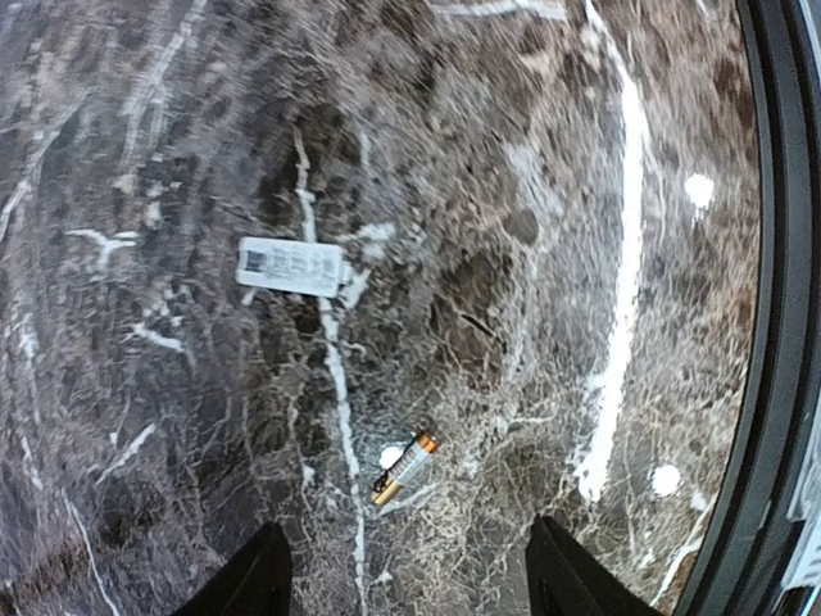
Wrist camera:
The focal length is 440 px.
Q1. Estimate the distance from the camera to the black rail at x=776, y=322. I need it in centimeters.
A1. 16.8 centimetres

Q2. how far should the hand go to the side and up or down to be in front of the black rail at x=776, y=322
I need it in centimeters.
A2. 19.1 centimetres to the right; 1.2 centimetres up

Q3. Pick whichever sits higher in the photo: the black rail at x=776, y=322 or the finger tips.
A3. the black rail at x=776, y=322

